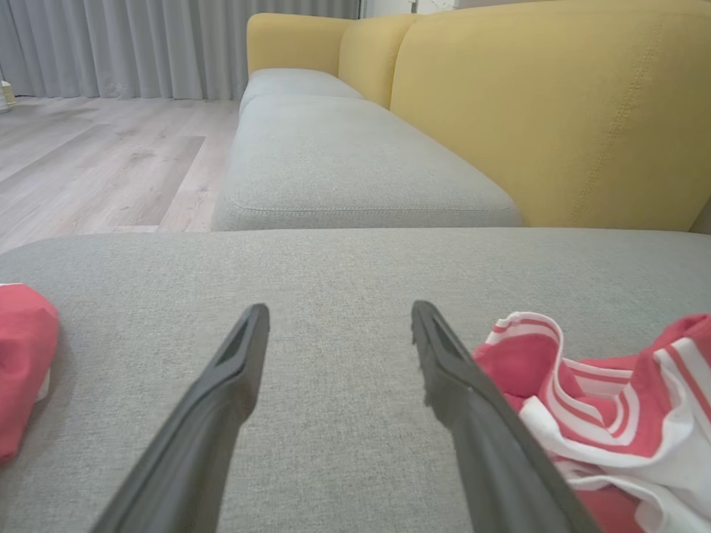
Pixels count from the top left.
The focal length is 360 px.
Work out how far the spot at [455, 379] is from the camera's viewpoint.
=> Roughly 8.0 cm from the viewpoint.
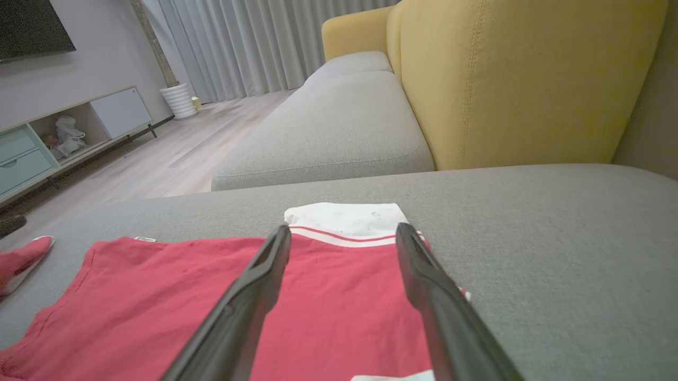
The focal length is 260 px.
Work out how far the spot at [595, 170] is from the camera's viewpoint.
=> Roughly 37.0 cm from the viewpoint.
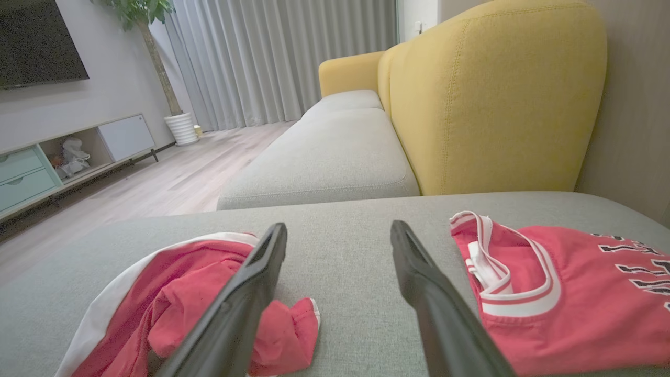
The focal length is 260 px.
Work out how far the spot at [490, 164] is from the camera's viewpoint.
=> Roughly 52.5 cm from the viewpoint.
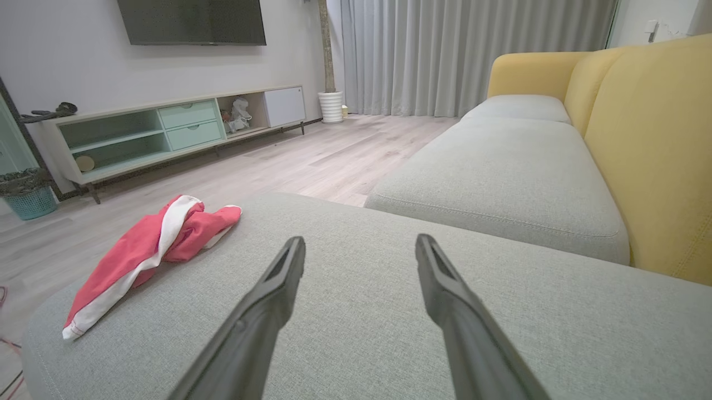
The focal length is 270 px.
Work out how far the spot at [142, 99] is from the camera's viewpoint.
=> Roughly 201.3 cm from the viewpoint.
